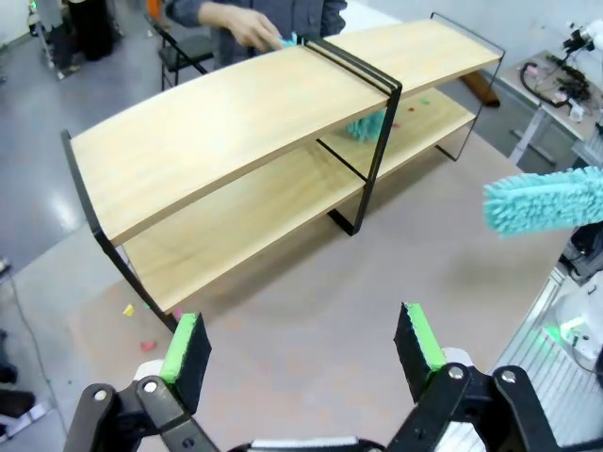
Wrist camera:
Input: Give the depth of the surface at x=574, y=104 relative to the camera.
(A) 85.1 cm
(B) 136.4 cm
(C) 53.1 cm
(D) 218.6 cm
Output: B
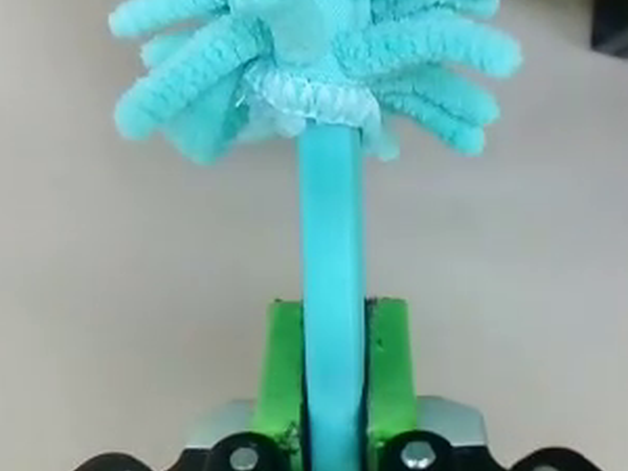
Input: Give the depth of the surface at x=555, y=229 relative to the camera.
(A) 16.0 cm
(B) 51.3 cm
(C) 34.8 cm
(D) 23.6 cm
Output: C
